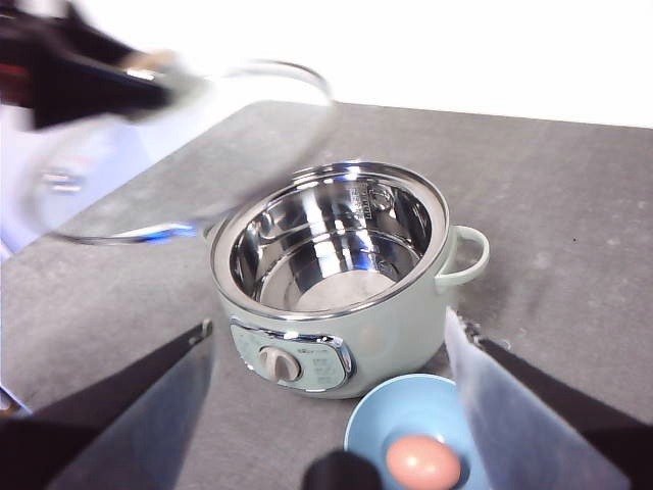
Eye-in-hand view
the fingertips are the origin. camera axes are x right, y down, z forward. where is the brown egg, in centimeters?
[6.8, 14.4, 22.2]
